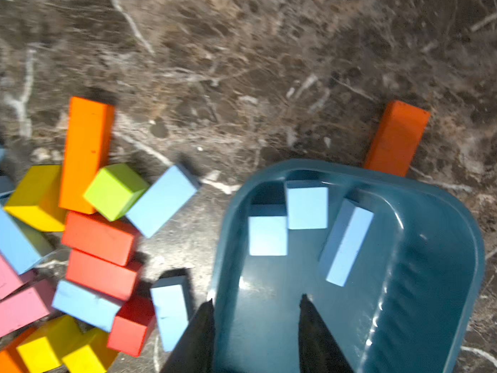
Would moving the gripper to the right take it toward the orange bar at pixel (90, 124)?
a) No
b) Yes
a)
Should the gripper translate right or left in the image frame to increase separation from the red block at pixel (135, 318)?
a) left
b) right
b)
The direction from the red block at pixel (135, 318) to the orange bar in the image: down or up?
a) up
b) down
a)
